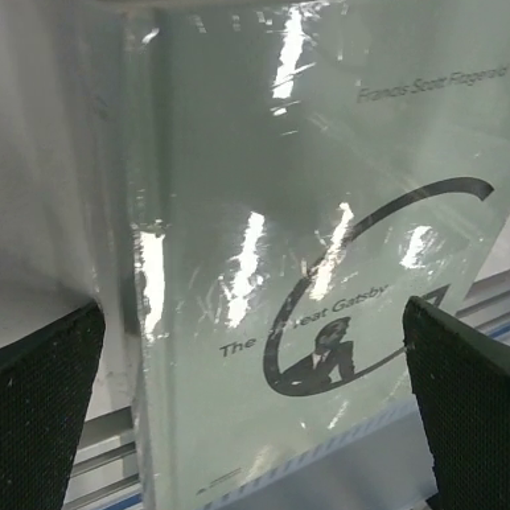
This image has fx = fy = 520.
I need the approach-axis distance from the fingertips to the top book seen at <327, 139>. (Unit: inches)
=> 0.6 in in the pointing direction.
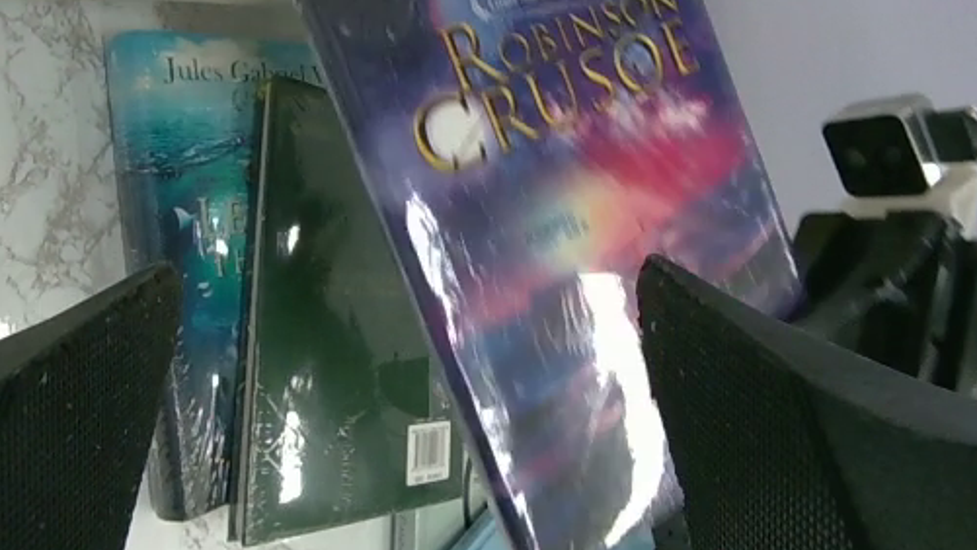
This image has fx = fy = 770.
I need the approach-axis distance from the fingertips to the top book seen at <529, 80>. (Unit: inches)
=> 4.2 in in the pointing direction.
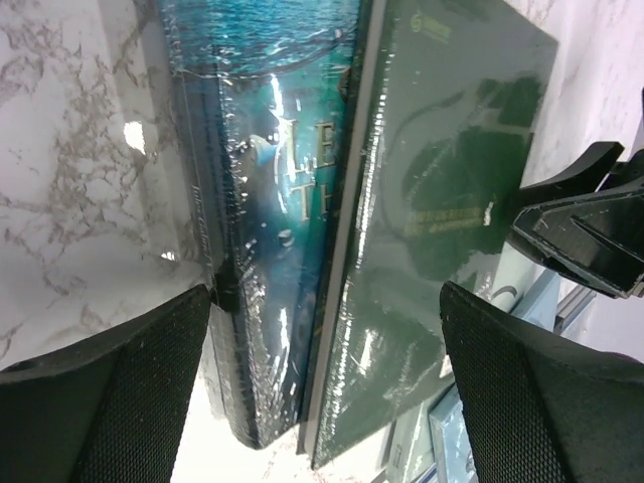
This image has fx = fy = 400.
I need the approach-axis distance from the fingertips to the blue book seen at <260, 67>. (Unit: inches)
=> 1.4 in in the pointing direction.
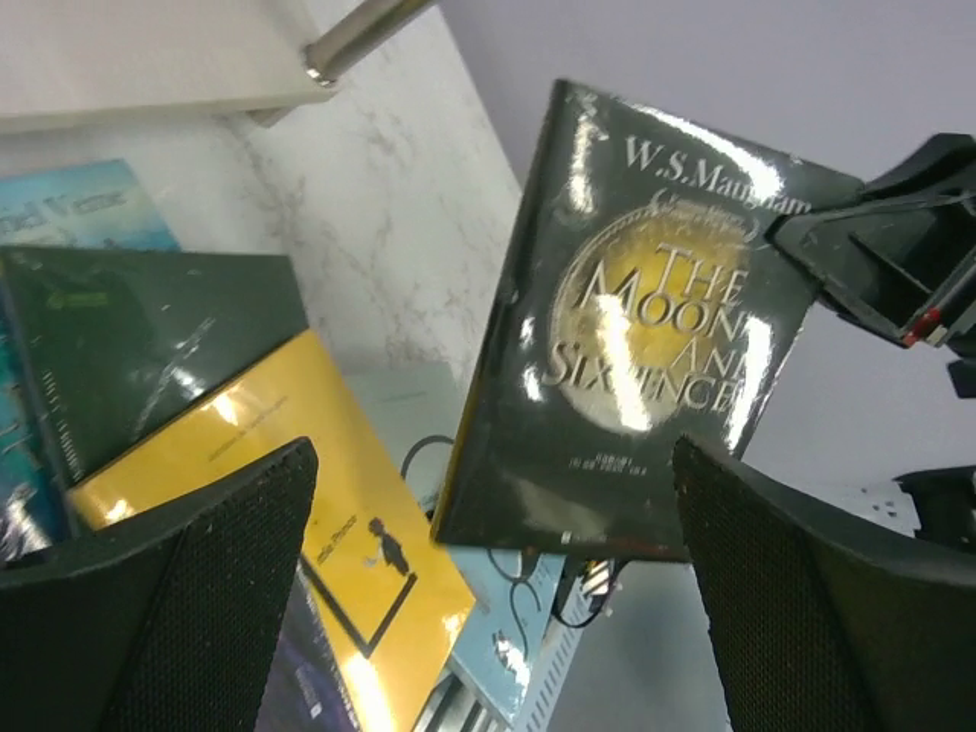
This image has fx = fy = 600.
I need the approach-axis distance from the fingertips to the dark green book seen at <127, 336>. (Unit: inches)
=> 4.0 in in the pointing direction.
